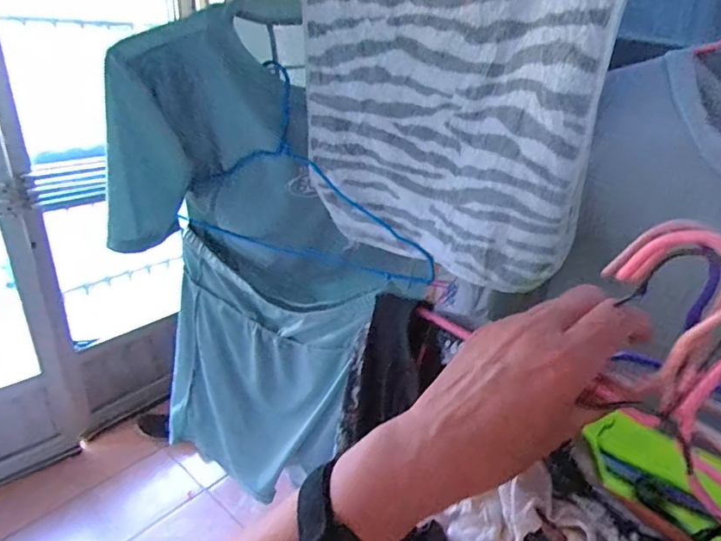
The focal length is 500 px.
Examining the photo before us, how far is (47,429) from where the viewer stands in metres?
1.775

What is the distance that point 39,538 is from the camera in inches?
61.93

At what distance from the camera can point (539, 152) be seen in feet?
1.219

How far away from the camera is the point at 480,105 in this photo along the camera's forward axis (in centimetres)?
42.4

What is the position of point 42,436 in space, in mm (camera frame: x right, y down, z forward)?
(-1089, 570, 1773)

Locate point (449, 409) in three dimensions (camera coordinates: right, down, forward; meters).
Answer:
(0.048, 0.074, 0.262)

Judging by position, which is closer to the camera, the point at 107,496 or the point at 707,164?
the point at 707,164

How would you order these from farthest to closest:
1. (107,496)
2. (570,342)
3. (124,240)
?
(107,496)
(124,240)
(570,342)

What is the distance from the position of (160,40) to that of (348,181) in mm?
225

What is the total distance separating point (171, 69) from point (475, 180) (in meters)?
0.323

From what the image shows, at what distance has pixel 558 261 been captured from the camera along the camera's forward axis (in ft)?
1.324

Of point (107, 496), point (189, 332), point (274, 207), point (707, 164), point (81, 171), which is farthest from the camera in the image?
point (107, 496)

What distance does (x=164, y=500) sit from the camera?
1.897 m

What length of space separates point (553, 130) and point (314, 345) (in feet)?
1.292

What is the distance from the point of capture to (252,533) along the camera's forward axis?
29.8 cm

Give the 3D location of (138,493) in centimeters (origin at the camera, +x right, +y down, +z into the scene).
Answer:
(-80.5, 81.0, 185.5)

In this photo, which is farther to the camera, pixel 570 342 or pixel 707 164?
pixel 707 164

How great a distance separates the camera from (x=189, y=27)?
1.623ft

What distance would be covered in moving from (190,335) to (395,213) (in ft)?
1.244

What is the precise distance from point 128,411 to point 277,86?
177.5cm

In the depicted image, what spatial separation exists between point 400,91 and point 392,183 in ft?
0.302

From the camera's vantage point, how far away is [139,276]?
7.172 ft

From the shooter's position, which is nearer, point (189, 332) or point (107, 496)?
point (189, 332)
